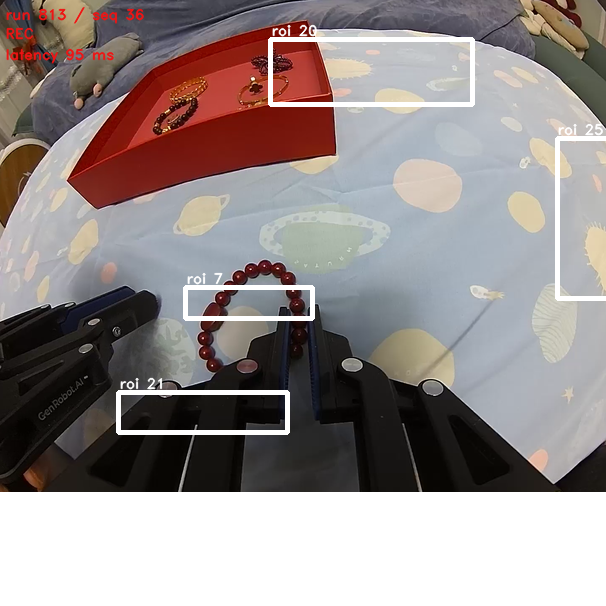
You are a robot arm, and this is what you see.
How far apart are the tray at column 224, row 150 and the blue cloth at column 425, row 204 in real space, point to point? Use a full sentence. The 3D distance between the tray at column 224, row 150 and the blue cloth at column 425, row 204 comes to 13.6 cm.
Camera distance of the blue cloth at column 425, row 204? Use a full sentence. Along the camera's viewing axis, the blue cloth at column 425, row 204 is 14.4 cm out.
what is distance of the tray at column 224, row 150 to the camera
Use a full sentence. The tray at column 224, row 150 is at a depth of 16.4 cm.
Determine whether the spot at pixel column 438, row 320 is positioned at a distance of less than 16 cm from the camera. yes
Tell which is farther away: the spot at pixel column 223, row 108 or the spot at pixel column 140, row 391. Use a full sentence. Measured from the camera, the farther of the spot at pixel column 223, row 108 and the spot at pixel column 140, row 391 is the spot at pixel column 223, row 108.
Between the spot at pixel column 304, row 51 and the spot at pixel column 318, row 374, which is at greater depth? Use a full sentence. Depth comparison of the spot at pixel column 304, row 51 and the spot at pixel column 318, row 374: the farther is the spot at pixel column 304, row 51.
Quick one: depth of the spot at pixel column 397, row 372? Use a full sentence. Along the camera's viewing axis, the spot at pixel column 397, row 372 is 10.5 cm out.
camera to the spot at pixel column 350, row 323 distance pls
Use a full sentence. Measured from the camera, the spot at pixel column 350, row 323 is 12.1 cm away.
